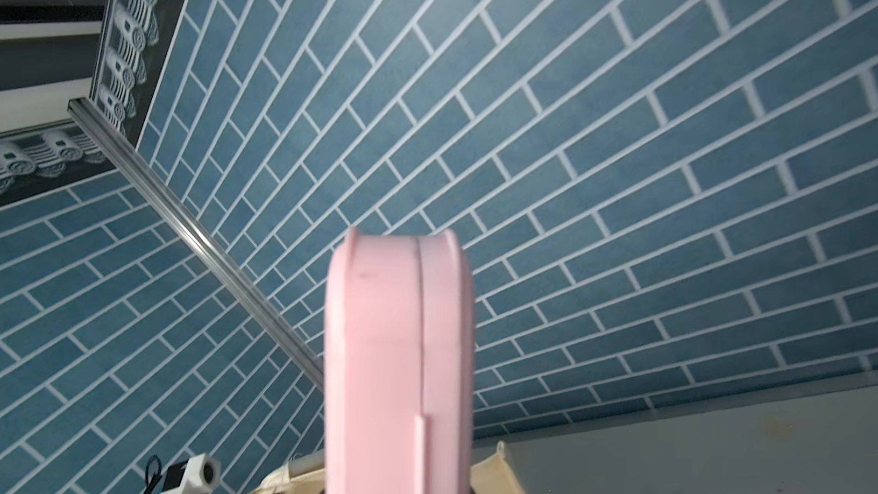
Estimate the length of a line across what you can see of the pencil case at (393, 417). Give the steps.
Real span ≈ 2.9 cm
Edges: (325, 417), (472, 417)
Span in pixels = 472 - 325 = 147 px
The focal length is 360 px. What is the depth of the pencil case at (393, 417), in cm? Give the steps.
Depth = focal length * real span / span in pixels = 360 * 2.9 / 147 = 7.1 cm
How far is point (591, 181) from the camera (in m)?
0.441
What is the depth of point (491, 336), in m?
0.623
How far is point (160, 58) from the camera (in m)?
0.587
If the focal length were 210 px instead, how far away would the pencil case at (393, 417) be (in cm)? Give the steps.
Depth = focal length * real span / span in pixels = 210 * 2.9 / 147 = 4.1 cm
